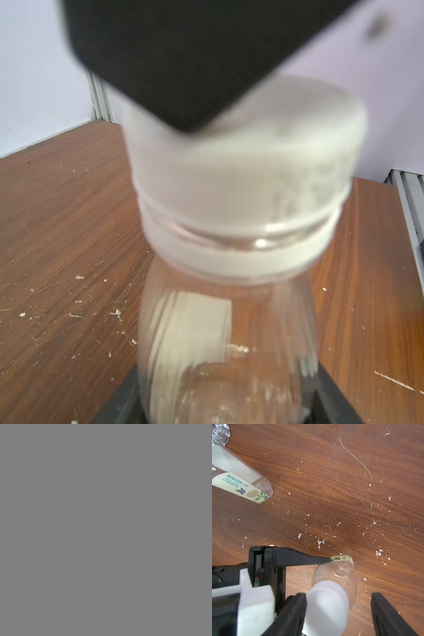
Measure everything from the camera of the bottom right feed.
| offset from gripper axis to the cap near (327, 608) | Left by 0.2 in; down by 0.3 in. |
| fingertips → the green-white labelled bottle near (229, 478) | 11.1 in. |
